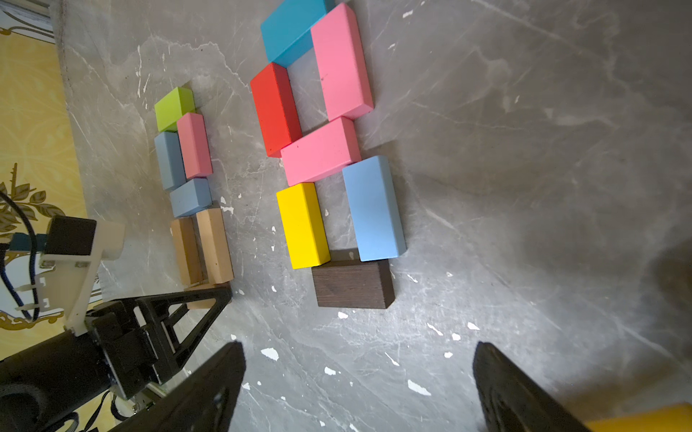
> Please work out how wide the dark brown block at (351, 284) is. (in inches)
approx. 1.2 in
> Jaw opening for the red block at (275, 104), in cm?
approx. 3.2 cm
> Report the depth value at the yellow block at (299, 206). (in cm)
approx. 18.6 cm
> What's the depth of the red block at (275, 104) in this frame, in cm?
approx. 18.7 cm
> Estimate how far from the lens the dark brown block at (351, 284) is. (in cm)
approx. 17.0 cm
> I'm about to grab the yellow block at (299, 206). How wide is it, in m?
approx. 0.032 m
